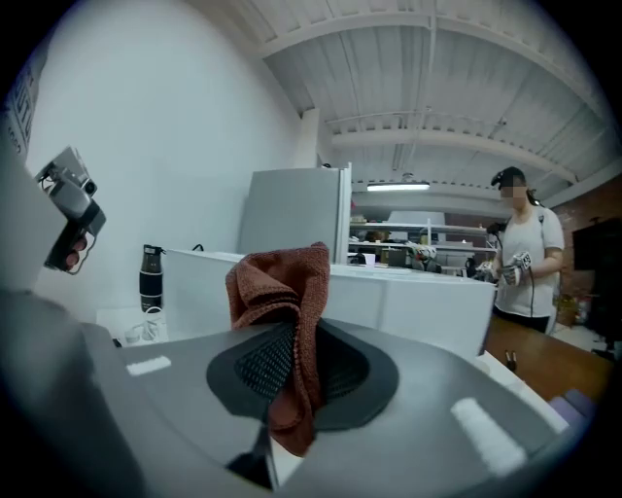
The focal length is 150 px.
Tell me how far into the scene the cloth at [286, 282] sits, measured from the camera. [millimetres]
114 millimetres.
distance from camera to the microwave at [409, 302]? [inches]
3.6 inches.
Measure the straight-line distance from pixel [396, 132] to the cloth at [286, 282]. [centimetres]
255.1 centimetres.
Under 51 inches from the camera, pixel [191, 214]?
Yep.
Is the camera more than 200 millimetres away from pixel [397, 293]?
Nope.
